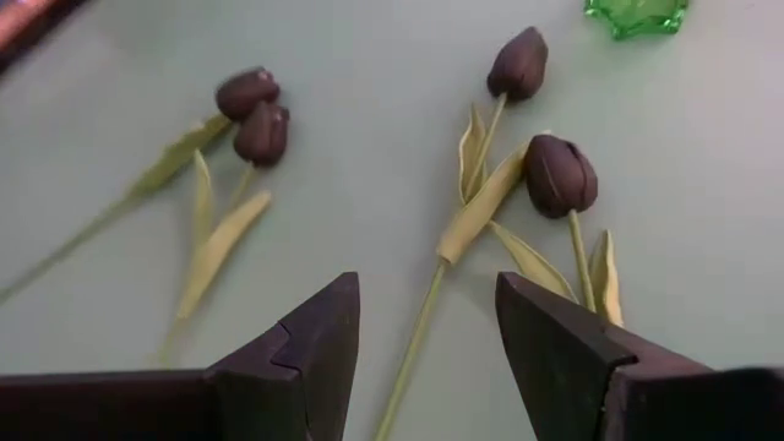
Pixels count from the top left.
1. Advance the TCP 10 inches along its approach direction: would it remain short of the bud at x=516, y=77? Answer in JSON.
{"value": false}
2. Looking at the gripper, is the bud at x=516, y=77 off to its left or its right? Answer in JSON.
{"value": "right"}
